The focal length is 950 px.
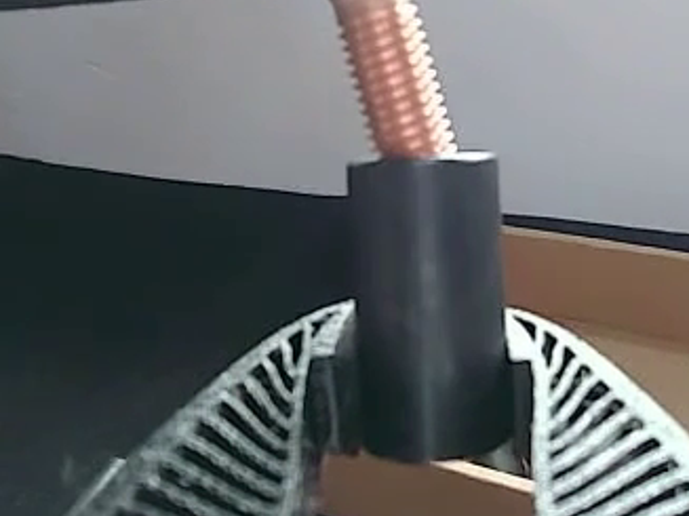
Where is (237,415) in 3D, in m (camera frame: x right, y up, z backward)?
(-0.012, -0.017, -0.109)

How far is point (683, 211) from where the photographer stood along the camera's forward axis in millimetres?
506

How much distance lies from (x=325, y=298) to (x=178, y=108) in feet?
0.869

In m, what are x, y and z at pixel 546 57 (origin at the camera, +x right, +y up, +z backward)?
(0.112, 0.112, -0.517)

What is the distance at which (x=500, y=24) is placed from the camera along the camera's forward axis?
1.719 ft

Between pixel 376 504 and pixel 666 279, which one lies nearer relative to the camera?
pixel 376 504

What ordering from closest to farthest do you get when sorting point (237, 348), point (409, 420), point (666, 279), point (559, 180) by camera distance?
point (409, 420) → point (666, 279) → point (237, 348) → point (559, 180)

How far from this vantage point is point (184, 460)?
0.335ft

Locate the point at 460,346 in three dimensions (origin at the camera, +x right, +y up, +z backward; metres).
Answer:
(0.014, -0.011, -0.118)

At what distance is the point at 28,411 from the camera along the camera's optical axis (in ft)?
1.458

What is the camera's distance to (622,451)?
9.9cm

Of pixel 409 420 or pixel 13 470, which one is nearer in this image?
pixel 409 420

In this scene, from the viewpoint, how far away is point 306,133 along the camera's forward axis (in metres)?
0.640

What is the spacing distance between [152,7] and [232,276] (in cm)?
23.9

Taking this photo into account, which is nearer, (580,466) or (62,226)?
(580,466)

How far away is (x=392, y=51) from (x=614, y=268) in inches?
12.63

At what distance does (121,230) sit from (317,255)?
15.1 centimetres

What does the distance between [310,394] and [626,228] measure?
446 millimetres

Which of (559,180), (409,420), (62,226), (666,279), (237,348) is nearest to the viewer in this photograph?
(409,420)

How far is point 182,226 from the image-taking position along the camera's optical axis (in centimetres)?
61.9

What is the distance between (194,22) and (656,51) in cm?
32.3

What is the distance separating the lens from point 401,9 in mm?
113

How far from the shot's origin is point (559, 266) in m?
0.430
